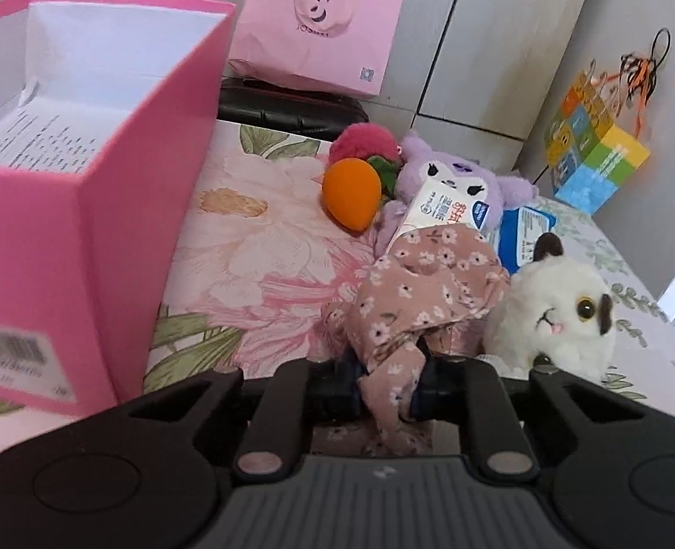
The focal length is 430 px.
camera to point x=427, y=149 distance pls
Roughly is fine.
~30 centimeters
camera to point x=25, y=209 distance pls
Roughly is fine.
~7 centimeters
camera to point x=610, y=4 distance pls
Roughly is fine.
~72 centimeters
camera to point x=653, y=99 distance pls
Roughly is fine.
~61 centimeters
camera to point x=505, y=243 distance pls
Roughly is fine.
~28 centimeters
